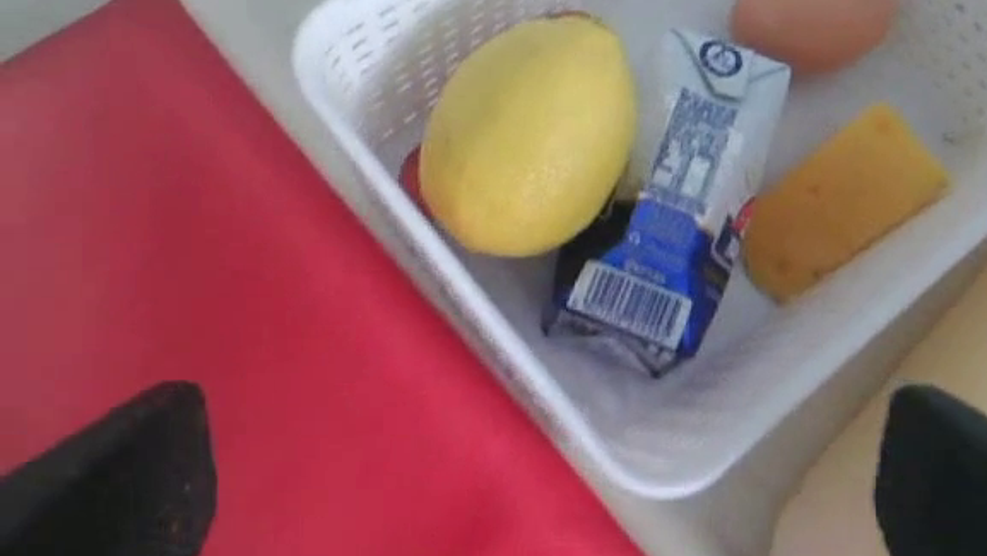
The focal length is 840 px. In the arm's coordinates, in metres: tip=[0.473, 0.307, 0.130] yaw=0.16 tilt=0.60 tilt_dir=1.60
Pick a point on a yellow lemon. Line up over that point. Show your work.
Yellow lemon: pixel (531, 130)
Spot straight below the gripper: (495, 429)
Gap right in the picture ≈ 0.003 m
Gap up in the picture ≈ 0.074 m
Picture right, in the arm's axes = (cos(yaw), sin(yaw)) = (cos(0.16), sin(0.16)) = (0.987, 0.159)
Picture up, in the arm's axes = (-sin(yaw), cos(yaw)) = (-0.159, 0.987)
Move = gap right * picture right + gap up * picture up = 0.003 * (0.987, 0.159) + 0.074 * (-0.159, 0.987) = (-0.009, 0.074) m
New position = tip + move = (0.473, 0.307) + (-0.009, 0.074) = (0.464, 0.381) m
Distance to move = sqrt((-0.009)^2 + 0.074^2) = 0.075 m
Lined up before moving (within 0.02 m)? 0.075 >= 0.02, so no
